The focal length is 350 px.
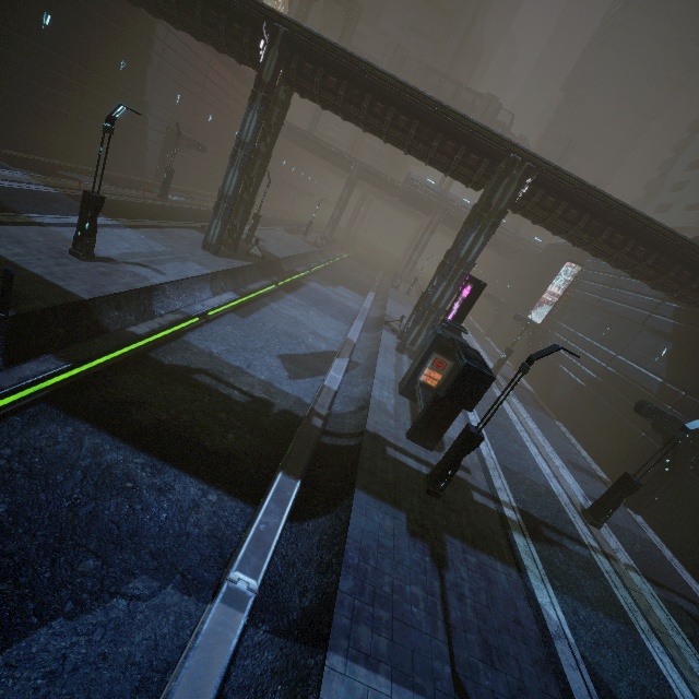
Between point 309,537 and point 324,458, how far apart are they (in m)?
3.13

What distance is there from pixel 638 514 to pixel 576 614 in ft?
37.0

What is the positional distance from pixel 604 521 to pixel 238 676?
1425 centimetres

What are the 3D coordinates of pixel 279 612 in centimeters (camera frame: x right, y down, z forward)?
(-136, 507, 674)

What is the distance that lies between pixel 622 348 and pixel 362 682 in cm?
2615

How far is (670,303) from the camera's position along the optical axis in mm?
21750

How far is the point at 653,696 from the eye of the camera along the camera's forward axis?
26.3 ft

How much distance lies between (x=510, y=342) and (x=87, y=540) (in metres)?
40.6

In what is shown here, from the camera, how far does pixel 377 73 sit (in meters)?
17.0

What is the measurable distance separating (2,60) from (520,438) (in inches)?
1325

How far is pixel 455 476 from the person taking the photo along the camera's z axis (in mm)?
12281

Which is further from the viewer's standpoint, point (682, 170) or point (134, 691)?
point (682, 170)

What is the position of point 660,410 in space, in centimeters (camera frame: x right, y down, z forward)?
(1359, 265, 1529)

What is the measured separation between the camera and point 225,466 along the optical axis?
9.41m

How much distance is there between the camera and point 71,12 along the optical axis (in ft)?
65.9

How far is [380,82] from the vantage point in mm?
16984

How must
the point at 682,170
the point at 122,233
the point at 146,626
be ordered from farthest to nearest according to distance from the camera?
1. the point at 682,170
2. the point at 122,233
3. the point at 146,626

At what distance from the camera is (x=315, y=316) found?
2391cm

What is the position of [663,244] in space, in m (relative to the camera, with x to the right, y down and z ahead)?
(15.67, -5.26, 17.44)

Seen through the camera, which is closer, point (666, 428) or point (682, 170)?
point (666, 428)

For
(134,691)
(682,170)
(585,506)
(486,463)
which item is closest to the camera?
(134,691)

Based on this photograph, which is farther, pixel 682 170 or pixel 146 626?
pixel 682 170

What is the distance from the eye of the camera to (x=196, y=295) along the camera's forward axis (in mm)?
17000
